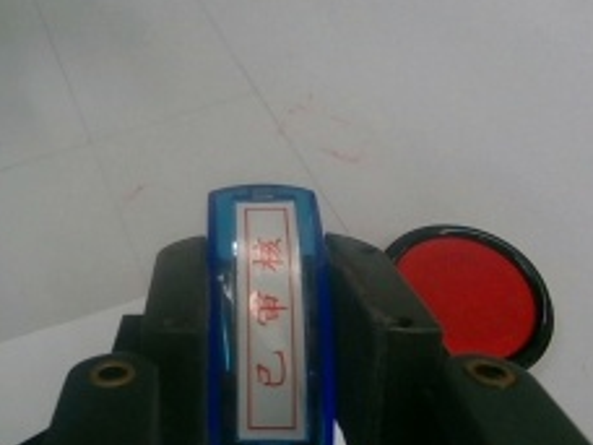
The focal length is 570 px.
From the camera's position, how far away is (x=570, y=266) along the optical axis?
0.859 feet

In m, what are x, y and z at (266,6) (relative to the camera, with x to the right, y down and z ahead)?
(-0.020, -0.131, 0.351)

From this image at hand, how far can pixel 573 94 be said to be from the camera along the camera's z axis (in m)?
0.325

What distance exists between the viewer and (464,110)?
1.024 feet

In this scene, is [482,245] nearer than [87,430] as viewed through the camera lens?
No

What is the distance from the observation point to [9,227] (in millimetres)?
245

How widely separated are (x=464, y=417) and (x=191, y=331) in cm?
3.4

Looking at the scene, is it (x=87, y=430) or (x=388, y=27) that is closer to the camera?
(x=87, y=430)

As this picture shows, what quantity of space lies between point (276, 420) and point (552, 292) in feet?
0.669

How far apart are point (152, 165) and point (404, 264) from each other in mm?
128

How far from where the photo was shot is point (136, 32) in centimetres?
32.8

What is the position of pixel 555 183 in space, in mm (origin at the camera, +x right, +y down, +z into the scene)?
(121, -18, 289)

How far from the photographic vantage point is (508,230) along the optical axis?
270 millimetres

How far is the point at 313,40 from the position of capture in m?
0.335

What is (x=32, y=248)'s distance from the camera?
0.787ft

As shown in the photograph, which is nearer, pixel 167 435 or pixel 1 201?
pixel 167 435

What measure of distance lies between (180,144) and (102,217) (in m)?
0.056

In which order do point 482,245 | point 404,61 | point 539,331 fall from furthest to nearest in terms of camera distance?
point 404,61 → point 482,245 → point 539,331

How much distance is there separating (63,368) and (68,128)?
0.131 metres

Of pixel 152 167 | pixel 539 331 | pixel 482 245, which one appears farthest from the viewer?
pixel 152 167

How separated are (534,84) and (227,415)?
0.981ft

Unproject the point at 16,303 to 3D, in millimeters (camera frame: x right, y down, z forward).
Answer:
(-118, 34, 224)

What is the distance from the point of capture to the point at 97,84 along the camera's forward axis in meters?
0.302
